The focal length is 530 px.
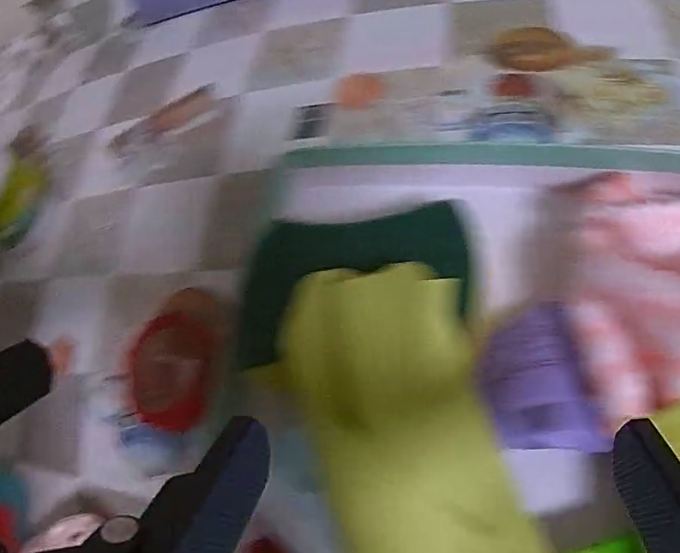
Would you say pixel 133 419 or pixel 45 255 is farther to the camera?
pixel 45 255

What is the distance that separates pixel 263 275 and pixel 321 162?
0.227ft

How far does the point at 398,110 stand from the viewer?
0.283 meters

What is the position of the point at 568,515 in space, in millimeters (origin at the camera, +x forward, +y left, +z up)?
(176, -86, -95)

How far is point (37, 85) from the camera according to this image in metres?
0.460

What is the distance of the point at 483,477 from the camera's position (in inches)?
6.24

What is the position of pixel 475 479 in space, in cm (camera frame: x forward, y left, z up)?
(15.8, -4.2, -6.7)

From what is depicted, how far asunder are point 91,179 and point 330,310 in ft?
0.850

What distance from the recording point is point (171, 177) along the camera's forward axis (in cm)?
32.2

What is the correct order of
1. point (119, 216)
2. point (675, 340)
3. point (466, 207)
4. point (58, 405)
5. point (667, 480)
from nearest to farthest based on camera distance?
1. point (667, 480)
2. point (675, 340)
3. point (466, 207)
4. point (58, 405)
5. point (119, 216)

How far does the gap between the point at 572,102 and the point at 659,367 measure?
6.26 inches

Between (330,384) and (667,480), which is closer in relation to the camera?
(667,480)

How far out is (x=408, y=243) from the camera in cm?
20.6

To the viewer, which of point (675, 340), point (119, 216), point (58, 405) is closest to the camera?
point (675, 340)

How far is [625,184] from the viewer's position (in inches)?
7.69

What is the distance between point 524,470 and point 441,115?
7.31 inches

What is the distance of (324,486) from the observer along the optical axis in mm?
167

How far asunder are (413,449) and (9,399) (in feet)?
0.424

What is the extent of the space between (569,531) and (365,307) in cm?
11.9

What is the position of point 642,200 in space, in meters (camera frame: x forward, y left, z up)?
(0.184, -0.120, 0.031)

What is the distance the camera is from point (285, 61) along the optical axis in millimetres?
331

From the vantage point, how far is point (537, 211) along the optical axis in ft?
0.753
